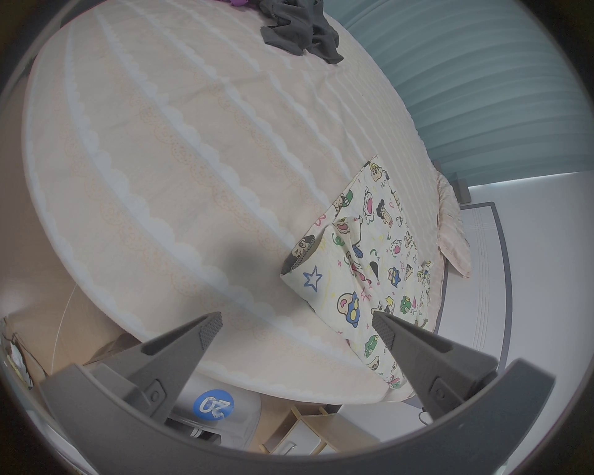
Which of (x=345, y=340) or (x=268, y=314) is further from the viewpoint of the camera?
(x=345, y=340)

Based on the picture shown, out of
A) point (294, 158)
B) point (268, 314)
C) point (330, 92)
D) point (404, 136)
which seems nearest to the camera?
point (268, 314)

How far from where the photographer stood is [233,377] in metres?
0.12

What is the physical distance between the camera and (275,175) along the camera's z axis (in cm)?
16.9

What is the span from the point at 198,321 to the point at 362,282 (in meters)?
0.20

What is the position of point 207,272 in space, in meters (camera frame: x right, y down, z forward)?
(-0.074, 0.029, 0.123)

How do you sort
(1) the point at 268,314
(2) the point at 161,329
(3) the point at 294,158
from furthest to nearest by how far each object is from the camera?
(3) the point at 294,158 → (1) the point at 268,314 → (2) the point at 161,329

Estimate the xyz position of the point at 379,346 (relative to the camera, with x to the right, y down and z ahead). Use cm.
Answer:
(16.5, 21.5, 25.9)

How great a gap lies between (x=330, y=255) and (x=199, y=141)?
0.18 meters

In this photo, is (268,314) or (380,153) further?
(380,153)

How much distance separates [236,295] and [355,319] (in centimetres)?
15.7

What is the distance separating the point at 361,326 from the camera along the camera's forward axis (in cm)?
21.2

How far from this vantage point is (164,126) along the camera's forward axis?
102mm

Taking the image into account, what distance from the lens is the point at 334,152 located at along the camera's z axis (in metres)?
0.23

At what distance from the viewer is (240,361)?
0.13 m

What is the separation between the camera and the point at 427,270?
0.44m

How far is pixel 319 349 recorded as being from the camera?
0.18m

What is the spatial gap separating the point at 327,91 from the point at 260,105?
0.18 metres

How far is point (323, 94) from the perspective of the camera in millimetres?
235

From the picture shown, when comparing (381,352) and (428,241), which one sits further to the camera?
(428,241)

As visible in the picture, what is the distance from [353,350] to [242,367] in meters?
0.18

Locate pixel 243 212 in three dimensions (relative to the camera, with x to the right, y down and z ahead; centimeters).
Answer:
(-5.0, -2.4, 14.6)

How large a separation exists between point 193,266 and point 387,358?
0.42 metres
